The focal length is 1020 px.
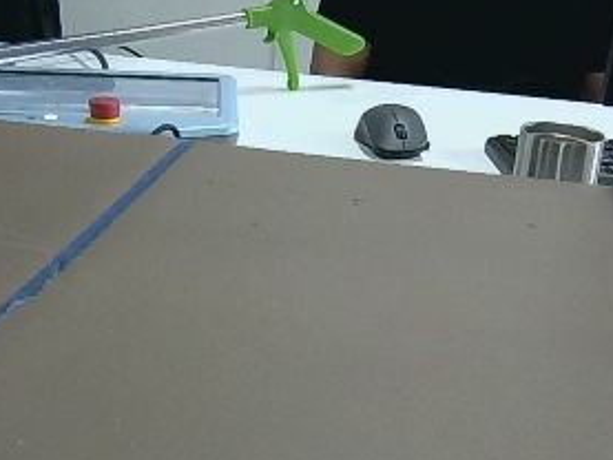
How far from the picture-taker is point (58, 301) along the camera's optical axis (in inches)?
17.64

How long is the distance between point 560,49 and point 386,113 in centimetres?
52.3

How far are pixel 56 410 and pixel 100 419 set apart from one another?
0.017m

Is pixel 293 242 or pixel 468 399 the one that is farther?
pixel 293 242

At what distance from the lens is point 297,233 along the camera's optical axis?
543 mm

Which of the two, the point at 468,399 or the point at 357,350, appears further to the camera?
the point at 357,350

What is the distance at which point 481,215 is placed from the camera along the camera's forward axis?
0.588m

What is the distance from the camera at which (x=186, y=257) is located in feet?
1.656

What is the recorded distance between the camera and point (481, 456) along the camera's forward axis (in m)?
0.350

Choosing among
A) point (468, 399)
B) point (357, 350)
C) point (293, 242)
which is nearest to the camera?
point (468, 399)

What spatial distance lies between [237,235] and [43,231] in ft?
0.322

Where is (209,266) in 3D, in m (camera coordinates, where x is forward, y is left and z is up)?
(0.495, 0.047, -0.018)

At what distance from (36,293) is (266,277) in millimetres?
105

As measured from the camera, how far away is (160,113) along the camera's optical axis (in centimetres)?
102.2

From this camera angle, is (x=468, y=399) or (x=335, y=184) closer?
(x=468, y=399)

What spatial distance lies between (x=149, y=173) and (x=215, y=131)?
368 mm

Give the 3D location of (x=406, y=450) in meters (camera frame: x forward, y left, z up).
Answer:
(0.352, -0.035, -0.077)

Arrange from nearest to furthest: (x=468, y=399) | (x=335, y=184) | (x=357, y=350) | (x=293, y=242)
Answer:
(x=468, y=399)
(x=357, y=350)
(x=293, y=242)
(x=335, y=184)

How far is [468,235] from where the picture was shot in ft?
1.823

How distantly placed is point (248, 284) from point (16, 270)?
0.106 m

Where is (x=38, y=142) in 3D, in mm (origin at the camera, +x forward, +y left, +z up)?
(667, 171, 56)

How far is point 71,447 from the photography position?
34.2cm

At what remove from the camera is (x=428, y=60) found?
59.23 inches
